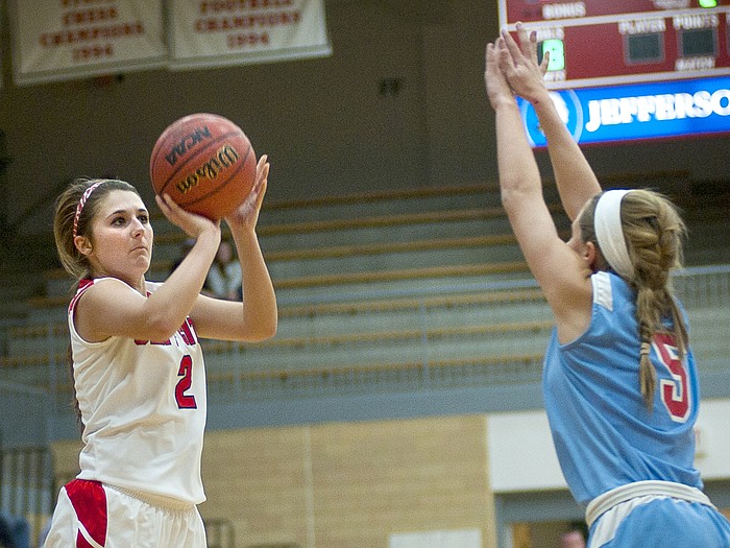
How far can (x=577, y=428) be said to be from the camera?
4277 mm

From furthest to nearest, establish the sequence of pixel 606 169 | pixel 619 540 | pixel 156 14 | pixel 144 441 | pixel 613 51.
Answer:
pixel 606 169
pixel 156 14
pixel 613 51
pixel 144 441
pixel 619 540

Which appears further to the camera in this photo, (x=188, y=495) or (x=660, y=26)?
(x=660, y=26)

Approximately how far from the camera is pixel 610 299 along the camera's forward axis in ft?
14.0

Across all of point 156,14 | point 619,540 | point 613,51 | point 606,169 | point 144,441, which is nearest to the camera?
point 619,540

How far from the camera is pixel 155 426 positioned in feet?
16.2

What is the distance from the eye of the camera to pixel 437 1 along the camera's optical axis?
2491cm

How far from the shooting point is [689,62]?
1255 cm

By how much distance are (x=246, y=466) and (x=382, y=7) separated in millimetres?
8110

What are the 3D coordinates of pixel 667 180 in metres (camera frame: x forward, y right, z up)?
(23.14, 3.32, 1.03)

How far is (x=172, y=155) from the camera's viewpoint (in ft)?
18.3

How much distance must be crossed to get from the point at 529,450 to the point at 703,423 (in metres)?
1.52

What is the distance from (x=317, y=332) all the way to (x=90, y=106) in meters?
7.14

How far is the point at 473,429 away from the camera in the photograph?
18436 millimetres

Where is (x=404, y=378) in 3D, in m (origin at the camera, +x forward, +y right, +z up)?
(19.16, 0.35, -0.94)

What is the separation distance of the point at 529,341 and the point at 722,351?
5.75 ft

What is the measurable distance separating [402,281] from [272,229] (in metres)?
2.01

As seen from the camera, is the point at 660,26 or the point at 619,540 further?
the point at 660,26

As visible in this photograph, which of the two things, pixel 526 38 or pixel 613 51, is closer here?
pixel 526 38

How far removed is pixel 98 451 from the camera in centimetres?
494

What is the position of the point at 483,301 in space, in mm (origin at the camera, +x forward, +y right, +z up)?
(19826, 1109, -254)

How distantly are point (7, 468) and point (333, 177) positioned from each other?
6957 mm

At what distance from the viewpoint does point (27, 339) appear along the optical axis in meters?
20.8
